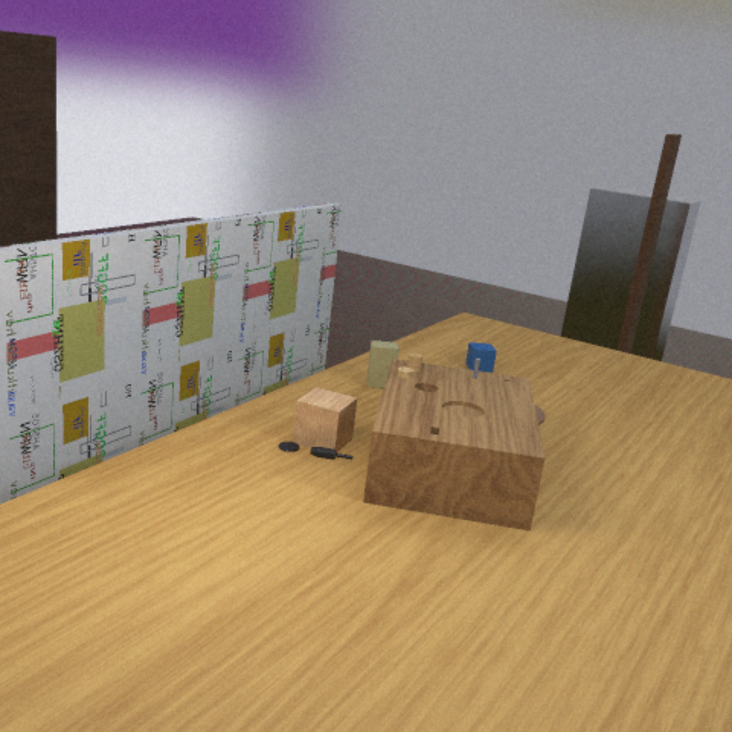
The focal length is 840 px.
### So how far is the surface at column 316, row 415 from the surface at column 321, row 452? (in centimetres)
3.9

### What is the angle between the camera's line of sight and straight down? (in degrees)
71

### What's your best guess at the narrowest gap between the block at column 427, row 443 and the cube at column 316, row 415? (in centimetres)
2.8

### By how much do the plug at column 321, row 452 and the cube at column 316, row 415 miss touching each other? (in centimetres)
0.5

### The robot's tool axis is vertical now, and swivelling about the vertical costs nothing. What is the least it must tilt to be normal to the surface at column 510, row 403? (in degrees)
0

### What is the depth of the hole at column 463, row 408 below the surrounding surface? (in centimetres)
0.5

